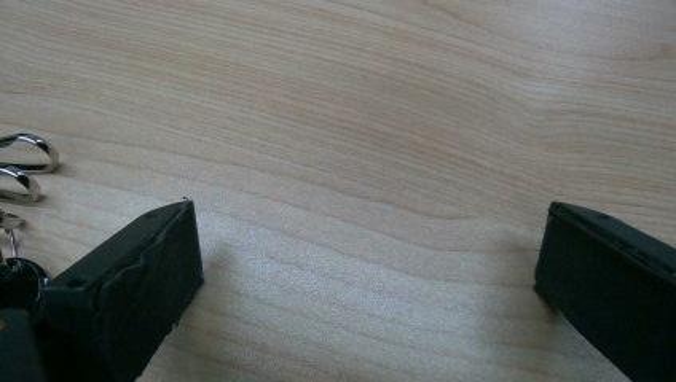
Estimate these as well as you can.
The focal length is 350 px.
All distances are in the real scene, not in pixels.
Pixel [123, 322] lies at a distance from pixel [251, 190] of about 57 mm.
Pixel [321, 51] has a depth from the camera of 137 mm.
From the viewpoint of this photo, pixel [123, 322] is 57 mm away.
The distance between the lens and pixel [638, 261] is 60 mm.
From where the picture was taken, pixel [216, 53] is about 136 mm away.
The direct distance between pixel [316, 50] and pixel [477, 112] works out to 66 mm.
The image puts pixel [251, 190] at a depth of 109 mm.
